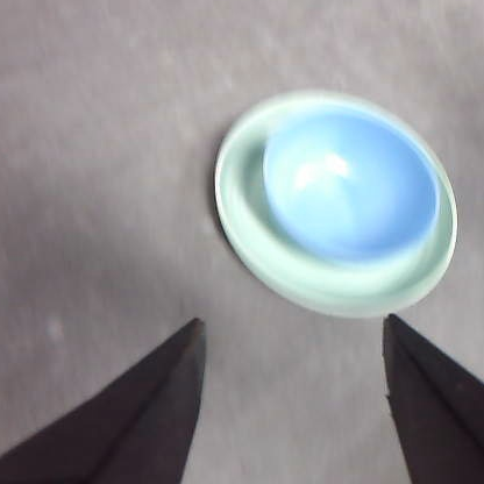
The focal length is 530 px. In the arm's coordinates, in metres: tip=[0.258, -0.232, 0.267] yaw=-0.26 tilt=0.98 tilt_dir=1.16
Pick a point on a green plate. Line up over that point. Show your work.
Green plate: pixel (311, 280)
Going straight down, the gripper lands at: (213, 480)
Offset right in the image: about 0.061 m
Offset up in the image: about 0.134 m
Image right, in the arm's axes = (cos(yaw), sin(yaw)) = (cos(-0.26), sin(-0.26)) = (0.966, -0.257)
Image up, in the arm's axes = (-sin(yaw), cos(yaw)) = (0.257, 0.966)
Move = offset right * image right + offset up * image up = 0.061 * (0.966, -0.257) + 0.134 * (0.257, 0.966) = (0.093, 0.114) m
New position = tip + move = (0.258, -0.232) + (0.093, 0.114) = (0.351, -0.118) m
Distance to move = sqrt(0.093^2 + 0.114^2) = 0.147 m
Lined up already (within 0.02 m)? 0.147 >= 0.02, so no
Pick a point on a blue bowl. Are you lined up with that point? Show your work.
Blue bowl: pixel (348, 185)
Going straight down, the gripper lands at: (213, 480)
Offset right in the image: about 0.094 m
Offset up in the image: about 0.226 m
Image right, in the arm's axes = (cos(yaw), sin(yaw)) = (cos(-0.26), sin(-0.26)) = (0.966, -0.257)
Image up, in the arm's axes = (-sin(yaw), cos(yaw)) = (0.257, 0.966)
Move = offset right * image right + offset up * image up = 0.094 * (0.966, -0.257) + 0.226 * (0.257, 0.966) = (0.149, 0.194) m
New position = tip + move = (0.258, -0.232) + (0.149, 0.194) = (0.407, -0.038) m
Distance to move = sqrt(0.149^2 + 0.194^2) = 0.245 m
Lined up (within 0.02 m)? 0.245 >= 0.02, so no
